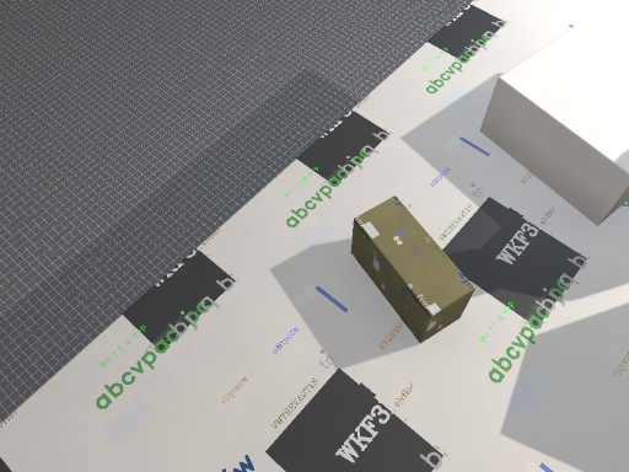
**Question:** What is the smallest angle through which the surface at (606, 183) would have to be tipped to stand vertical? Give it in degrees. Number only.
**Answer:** 0

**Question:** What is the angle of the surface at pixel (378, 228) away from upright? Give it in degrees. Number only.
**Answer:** 90

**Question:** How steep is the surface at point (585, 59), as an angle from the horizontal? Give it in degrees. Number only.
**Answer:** 0

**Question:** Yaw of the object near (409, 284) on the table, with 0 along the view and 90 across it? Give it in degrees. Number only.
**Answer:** 31

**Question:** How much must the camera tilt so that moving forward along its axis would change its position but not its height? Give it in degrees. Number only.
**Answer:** 59

